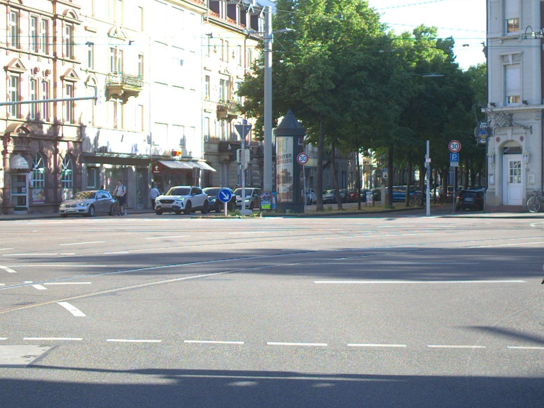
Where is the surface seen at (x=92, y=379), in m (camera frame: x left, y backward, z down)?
(1.29, -8.96, 1.25)

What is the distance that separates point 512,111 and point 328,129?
18.4 metres

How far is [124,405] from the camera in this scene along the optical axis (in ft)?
26.4

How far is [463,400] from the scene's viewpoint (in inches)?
336

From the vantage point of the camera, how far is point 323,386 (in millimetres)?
8877

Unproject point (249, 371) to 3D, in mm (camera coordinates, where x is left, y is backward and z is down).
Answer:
(173, -9454, 1261)

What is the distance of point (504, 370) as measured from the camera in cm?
989

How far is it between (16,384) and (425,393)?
2831 millimetres

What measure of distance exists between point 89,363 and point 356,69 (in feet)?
195

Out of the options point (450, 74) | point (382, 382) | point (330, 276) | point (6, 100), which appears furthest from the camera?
point (450, 74)

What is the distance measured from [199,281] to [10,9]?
174 feet

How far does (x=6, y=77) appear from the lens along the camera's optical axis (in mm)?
67052

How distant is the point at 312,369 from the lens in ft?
31.5

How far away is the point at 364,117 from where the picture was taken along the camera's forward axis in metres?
72.5

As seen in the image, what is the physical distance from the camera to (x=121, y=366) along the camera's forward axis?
9623 millimetres

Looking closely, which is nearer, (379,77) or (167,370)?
(167,370)

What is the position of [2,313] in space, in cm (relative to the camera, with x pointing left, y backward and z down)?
(282, -1307, 114)

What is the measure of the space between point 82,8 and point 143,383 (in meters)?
68.4

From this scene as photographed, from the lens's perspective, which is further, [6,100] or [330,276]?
[6,100]

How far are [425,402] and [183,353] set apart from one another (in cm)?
251

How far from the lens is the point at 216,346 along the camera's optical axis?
10.7 metres

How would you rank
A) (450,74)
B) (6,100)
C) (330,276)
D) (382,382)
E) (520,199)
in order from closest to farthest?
(382,382)
(330,276)
(520,199)
(6,100)
(450,74)

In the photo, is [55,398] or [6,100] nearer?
[55,398]
